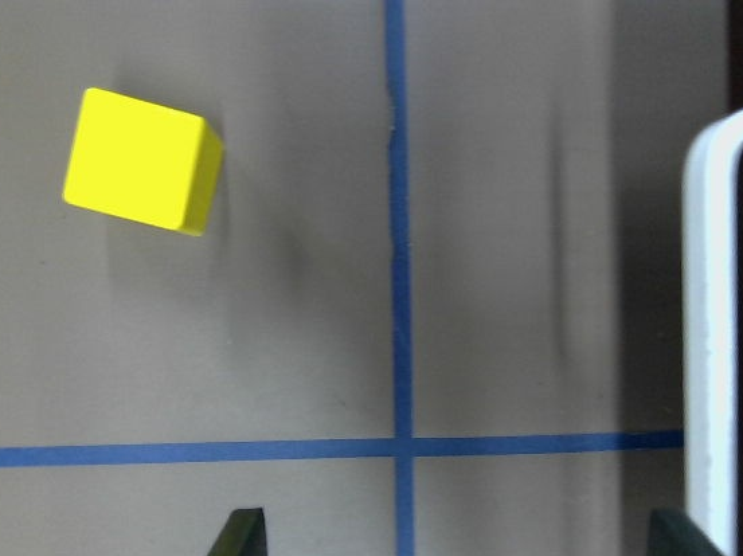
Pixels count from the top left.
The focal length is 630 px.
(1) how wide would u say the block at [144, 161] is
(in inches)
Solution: ~2.4 in
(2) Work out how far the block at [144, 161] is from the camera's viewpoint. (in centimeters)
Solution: ~25.3 cm
